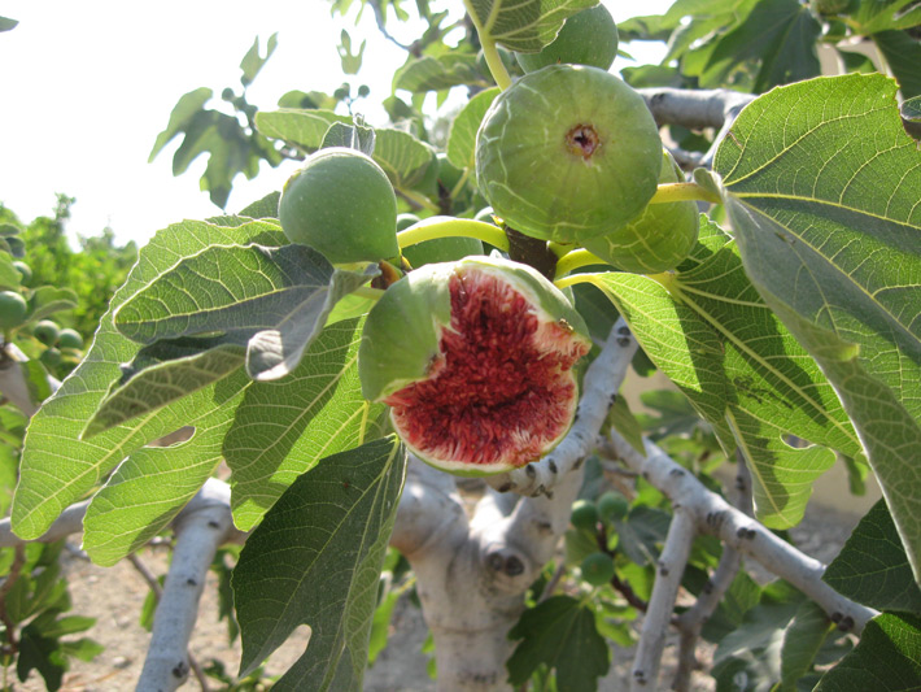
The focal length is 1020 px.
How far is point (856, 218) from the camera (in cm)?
24.2
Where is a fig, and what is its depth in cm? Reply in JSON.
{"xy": [475, 364], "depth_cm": 25.0}
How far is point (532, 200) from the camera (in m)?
0.23
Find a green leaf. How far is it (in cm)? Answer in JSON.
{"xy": [92, 381], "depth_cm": 24.5}
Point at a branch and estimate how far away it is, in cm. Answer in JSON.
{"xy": [743, 532], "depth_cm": 39.1}
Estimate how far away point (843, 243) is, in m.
0.24
